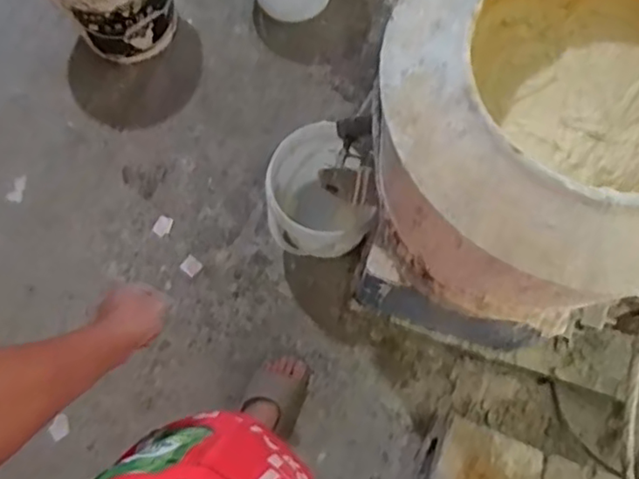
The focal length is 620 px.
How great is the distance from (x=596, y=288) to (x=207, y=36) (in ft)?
4.498

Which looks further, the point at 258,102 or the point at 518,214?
the point at 258,102

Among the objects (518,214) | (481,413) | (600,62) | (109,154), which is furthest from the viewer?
(109,154)

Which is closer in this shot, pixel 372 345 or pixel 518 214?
pixel 518 214

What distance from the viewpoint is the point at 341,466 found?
4.683 feet

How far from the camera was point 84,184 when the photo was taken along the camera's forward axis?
5.207 ft

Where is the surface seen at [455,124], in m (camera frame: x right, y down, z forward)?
(0.142, -0.122, 0.656)

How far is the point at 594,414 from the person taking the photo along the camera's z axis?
56.50 inches

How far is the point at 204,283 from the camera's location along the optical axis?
1524 millimetres

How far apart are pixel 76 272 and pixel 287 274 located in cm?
53.8

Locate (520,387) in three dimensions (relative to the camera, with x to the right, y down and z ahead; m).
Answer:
(0.460, 0.340, 1.453)

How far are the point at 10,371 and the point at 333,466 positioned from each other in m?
1.084

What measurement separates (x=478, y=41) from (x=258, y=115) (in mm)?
971

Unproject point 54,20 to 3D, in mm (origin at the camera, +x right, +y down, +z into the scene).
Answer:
(-820, -678, 1850)

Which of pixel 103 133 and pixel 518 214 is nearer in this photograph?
pixel 518 214

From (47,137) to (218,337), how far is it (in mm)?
738

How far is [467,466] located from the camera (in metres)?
1.201

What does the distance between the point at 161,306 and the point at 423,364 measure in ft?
2.993

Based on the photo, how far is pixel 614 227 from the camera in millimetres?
622

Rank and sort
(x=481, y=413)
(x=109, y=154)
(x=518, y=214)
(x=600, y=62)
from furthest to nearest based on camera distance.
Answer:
(x=109, y=154) → (x=481, y=413) → (x=600, y=62) → (x=518, y=214)

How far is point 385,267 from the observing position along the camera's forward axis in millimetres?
1137

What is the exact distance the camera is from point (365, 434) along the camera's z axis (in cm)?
142.1

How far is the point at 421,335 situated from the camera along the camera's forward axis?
4.762 feet
